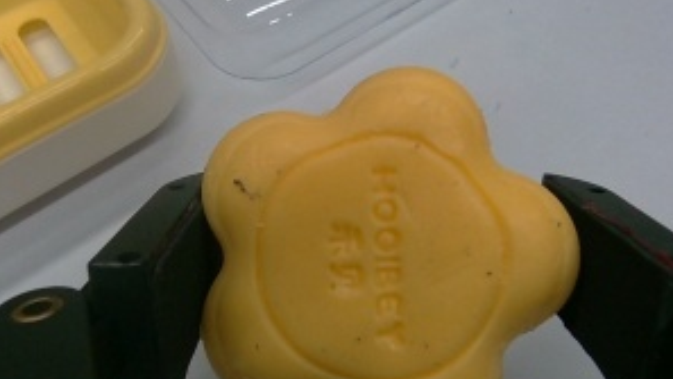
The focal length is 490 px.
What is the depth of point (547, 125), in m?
0.159
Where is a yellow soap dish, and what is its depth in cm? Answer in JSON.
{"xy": [12, 80], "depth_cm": 15.9}
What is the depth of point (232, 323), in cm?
7.4
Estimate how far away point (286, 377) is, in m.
0.071
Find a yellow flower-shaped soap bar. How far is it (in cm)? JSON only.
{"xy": [399, 246], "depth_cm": 7.0}
